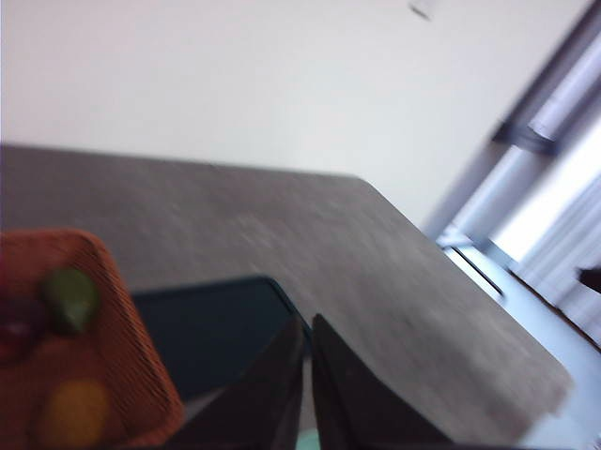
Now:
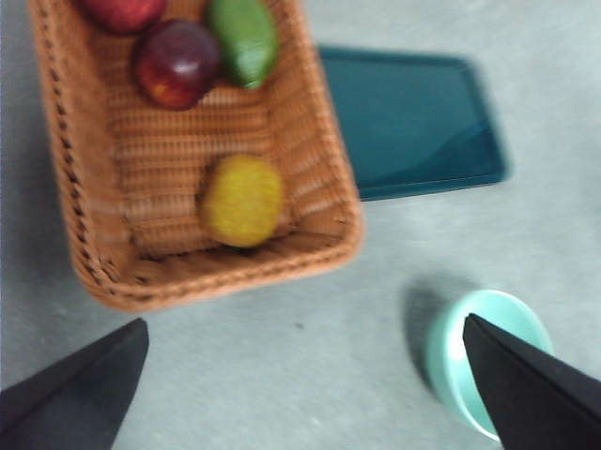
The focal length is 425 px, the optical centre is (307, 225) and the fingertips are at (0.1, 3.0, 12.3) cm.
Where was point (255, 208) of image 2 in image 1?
[81, 418]
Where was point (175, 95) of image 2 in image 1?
[6, 349]
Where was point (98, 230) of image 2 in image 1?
out of view
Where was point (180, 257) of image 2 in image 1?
out of view
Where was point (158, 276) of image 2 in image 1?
out of view
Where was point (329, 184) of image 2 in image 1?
[148, 386]
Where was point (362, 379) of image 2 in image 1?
out of view
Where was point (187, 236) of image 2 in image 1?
out of view
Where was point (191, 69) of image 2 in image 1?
[22, 327]
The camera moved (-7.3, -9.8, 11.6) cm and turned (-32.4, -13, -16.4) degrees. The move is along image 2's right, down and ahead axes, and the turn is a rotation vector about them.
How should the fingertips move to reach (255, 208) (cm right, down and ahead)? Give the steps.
In image 1: (81, 418)
Lens distortion: small
Without the rotation = (81, 418) rotated by (32.4, 13, 16.4) degrees = (195, 114)
Shift in y = 114 - 208 = -94 px
Pixels from centre = 114 - 225 = -111 px
Depth = (focal length * move down - pixels from centre * move ahead) / shift = (425 * (-9.8) - (-111) * 11.6) / (-94) = (-4165 - (-1287.6)) / (-94) = -2877.4 / (-94) = 30.6 cm
Right of the camera = (x - centre x) * depth / focal length = (255 - 307) * 30.6 / 425 = -3.7 cm
Down from the camera = (y - centre y) * depth / focal length = (208 - 225) * 30.6 / 425 = -1.2 cm
Offset = (right, down, depth) - fingertips = (-3.7, -1.2, 30.6) - (0.1, 3.0, 12.3) = (-3.8, -4.2, 18.3) cm
If I closed now, would that point be between the fingertips? no
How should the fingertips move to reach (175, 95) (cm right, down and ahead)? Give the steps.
In image 1: (6, 349)
Lens distortion: small
Without the rotation = (6, 349) rotated by (32.4, 13, 16.4) degrees = (136, 32)
Shift in y = 32 - 95 = -63 px
Pixels from centre = 32 - 225 = -193 px
Depth = (focal length * move down - pixels from centre * move ahead) / shift = (425 * (-9.8) - (-193) * 11.6) / (-63) = (-4165 - (-2238.8)) / (-63) = -1926.2 / (-63) = 30.6 cm
Right of the camera = (x - centre x) * depth / focal length = (175 - 307) * 30.6 / 425 = -9.5 cm
Down from the camera = (y - centre y) * depth / focal length = (95 - 225) * 30.6 / 425 = -9.4 cm
Offset = (right, down, depth) - fingertips = (-9.5, -9.4, 30.6) - (0.1, 3.0, 12.3) = (-9.6, -12.4, 18.3) cm
If I closed now, would that point be between the fingertips? no
